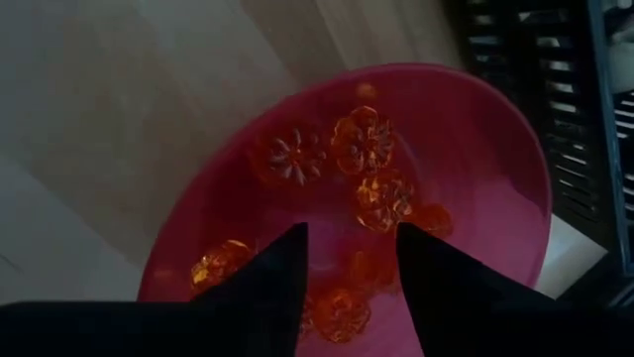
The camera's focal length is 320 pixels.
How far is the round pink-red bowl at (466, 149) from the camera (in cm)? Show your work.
True span ≈ 11.8 cm
Edges: (215, 157), (539, 270)
Span in the image = √((539 - 215)² + (270 - 157)²) = 343 px
Depth = focal length · true span / span in the image = 320 · 11.8 / 343 = 11.0 cm
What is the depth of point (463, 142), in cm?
10.7
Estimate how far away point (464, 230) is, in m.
0.124
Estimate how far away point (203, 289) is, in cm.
10.3
